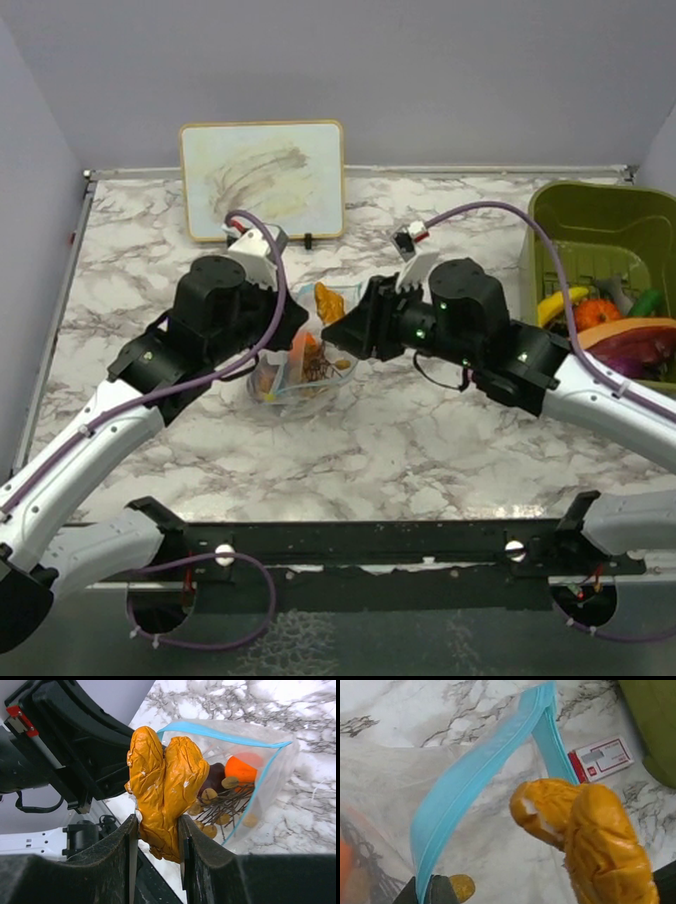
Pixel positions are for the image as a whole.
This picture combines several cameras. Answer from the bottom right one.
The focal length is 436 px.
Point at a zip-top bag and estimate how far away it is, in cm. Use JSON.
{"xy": [361, 780], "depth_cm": 37.9}
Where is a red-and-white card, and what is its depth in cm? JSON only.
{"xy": [603, 758], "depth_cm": 45.5}
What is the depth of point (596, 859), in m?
0.097
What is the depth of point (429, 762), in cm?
40.4
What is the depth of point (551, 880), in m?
0.421
